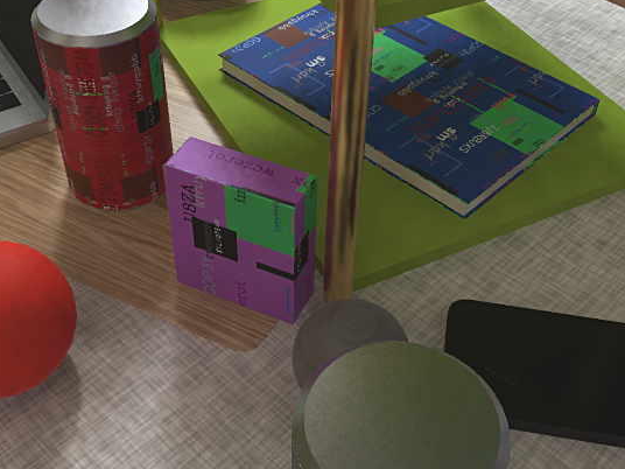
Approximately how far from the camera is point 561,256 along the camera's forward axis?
0.498m

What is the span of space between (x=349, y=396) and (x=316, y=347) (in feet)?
0.303

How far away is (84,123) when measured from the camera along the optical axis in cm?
46.5

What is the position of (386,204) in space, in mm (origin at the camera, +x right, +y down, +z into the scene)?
(45, -18, 511)

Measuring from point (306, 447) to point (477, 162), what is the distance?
0.286 m

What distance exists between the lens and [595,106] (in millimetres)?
576

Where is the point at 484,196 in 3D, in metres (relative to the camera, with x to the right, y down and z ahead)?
(0.104, -0.023, 0.513)

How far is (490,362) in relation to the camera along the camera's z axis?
1.416 feet

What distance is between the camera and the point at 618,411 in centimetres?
41.2

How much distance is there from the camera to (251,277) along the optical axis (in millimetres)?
444

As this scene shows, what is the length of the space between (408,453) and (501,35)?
451 millimetres

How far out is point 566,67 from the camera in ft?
2.043

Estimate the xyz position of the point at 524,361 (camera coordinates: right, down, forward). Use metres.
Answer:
(0.108, 0.064, 0.432)

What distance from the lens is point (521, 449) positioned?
40.5 centimetres

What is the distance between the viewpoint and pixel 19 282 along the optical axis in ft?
1.265

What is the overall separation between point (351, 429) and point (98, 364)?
0.195m
